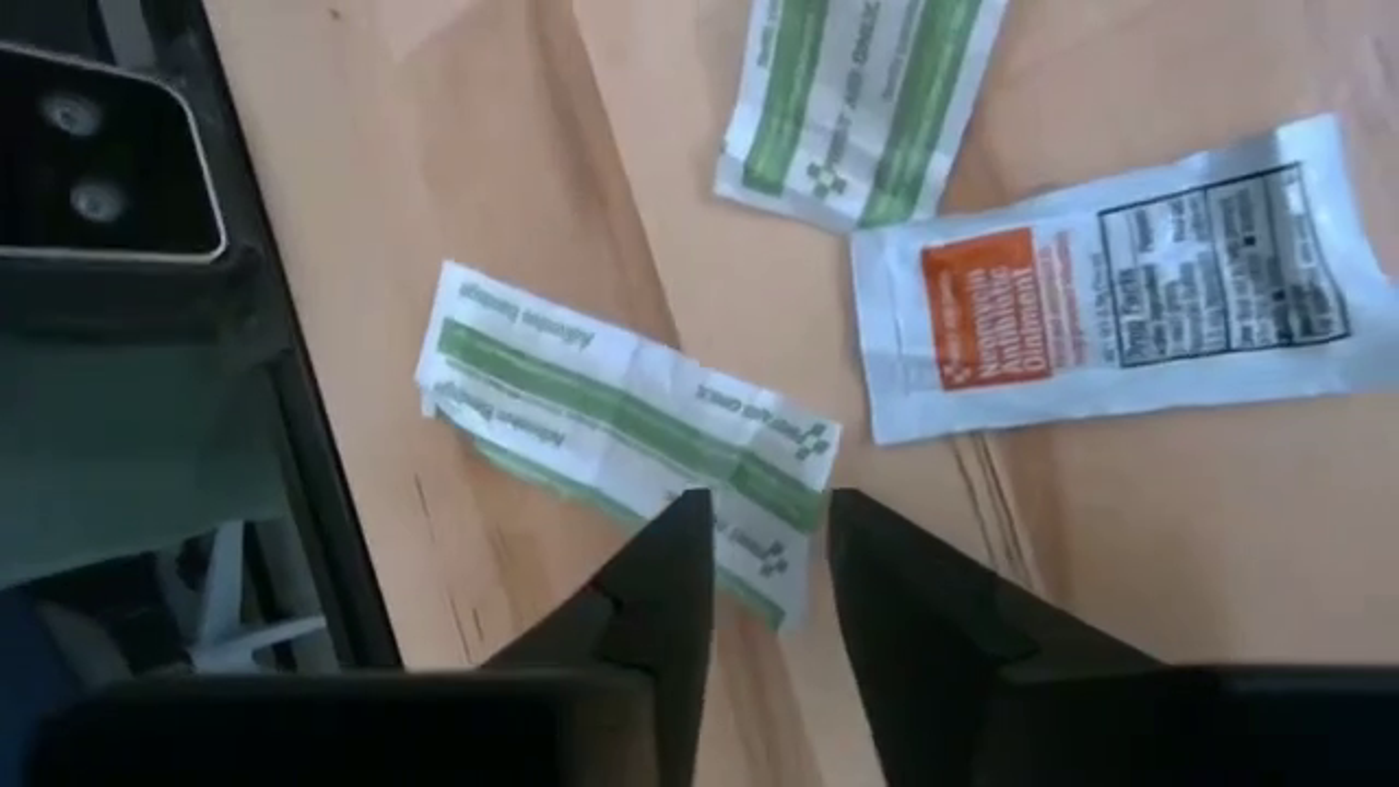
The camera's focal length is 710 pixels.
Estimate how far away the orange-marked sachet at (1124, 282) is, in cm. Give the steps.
Actual span ≈ 3.0 cm
Endpoints: (1113, 178), (1138, 411)
Span in pixels = √((1138 − 1113)² + (411 − 178)²) = 234 px
Distance = focal length × actual span ÷ span in pixels = 710 × 3.0 ÷ 234 = 9.1 cm
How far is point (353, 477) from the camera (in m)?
0.160
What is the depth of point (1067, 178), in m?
0.093
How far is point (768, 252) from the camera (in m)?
0.112
